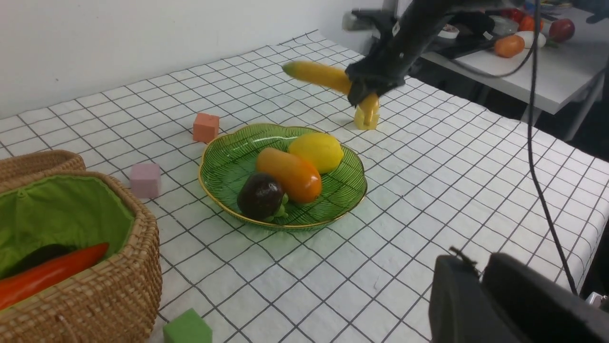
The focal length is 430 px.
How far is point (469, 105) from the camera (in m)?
1.043
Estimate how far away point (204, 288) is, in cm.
51.0
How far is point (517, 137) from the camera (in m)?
0.938
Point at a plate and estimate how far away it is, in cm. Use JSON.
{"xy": [227, 168], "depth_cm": 69.2}
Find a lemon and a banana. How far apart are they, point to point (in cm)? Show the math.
Lemon: pixel (316, 146), depth ≈ 66.8 cm
Banana: pixel (329, 73), depth ≈ 65.0 cm
Difference in the image plane ≈ 11.2 cm
Depth difference = 66.8 - 65.0 = 1.8 cm
Straight-line distance = √(difference in the image plane² + depth difference²) = √(11.2² + 1.8²) = 11.3 cm
